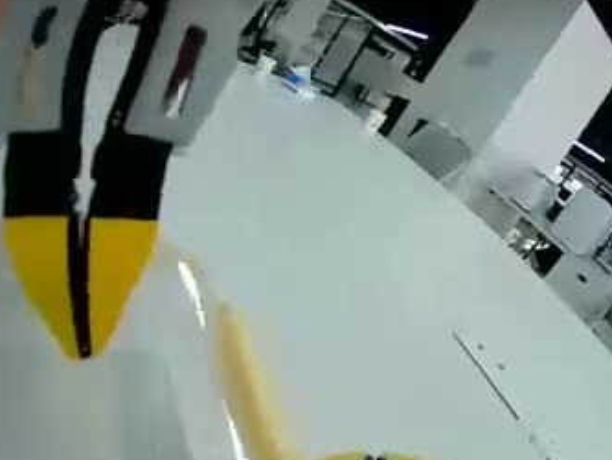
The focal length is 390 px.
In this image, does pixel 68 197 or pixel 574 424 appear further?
pixel 574 424

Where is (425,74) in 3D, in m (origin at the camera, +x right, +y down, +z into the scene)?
(1.066, -1.517, 3.366)

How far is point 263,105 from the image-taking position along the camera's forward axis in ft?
3.19

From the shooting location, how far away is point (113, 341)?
205 millimetres

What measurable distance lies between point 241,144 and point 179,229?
318 mm

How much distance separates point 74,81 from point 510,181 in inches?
129.12

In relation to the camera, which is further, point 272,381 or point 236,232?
point 236,232

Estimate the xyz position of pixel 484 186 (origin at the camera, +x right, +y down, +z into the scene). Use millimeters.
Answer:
(1374, -371, 2794)

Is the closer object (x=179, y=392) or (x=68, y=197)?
(x=68, y=197)

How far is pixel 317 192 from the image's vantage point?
58.6 cm

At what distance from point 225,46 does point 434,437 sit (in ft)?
0.90

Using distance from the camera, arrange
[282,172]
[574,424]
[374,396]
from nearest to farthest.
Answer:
[374,396]
[574,424]
[282,172]

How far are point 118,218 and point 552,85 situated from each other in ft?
10.58

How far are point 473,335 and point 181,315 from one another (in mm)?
335

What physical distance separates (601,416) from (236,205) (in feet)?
1.86

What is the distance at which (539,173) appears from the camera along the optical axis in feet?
7.59

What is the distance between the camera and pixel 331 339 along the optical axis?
30.0cm

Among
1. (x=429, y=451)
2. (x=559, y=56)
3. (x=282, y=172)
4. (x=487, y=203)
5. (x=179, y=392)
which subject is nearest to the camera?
(x=179, y=392)

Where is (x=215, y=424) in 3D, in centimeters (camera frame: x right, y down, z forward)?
(-5.3, 10.3, 19.0)

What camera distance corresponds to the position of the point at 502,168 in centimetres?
275.3

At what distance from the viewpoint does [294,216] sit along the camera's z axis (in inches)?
18.61

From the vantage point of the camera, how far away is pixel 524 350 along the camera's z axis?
0.44 m

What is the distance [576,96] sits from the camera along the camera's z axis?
2.57 meters
